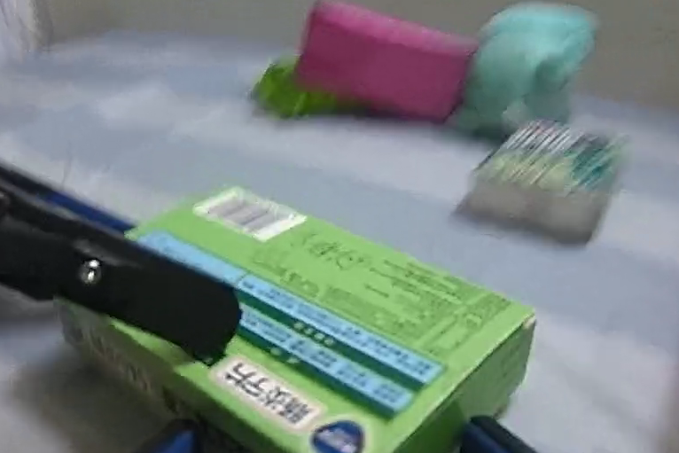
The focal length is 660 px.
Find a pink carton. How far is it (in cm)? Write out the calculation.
Location: (389, 65)
Opposite edges: (303, 40), (464, 86)
Size in pixels = sqrt((464 - 303)**2 + (86 - 40)**2) = 167 px
True size ~ 9.8 cm
Distance = focal length * true size / size in pixels = 660 * 9.8 / 167 = 38.7 cm
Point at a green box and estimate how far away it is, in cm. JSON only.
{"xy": [349, 380], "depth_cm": 12.4}
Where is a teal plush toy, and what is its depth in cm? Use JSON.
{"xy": [532, 52], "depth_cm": 33.2}
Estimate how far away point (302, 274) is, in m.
0.145
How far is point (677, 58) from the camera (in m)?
0.412
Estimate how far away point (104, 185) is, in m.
0.321
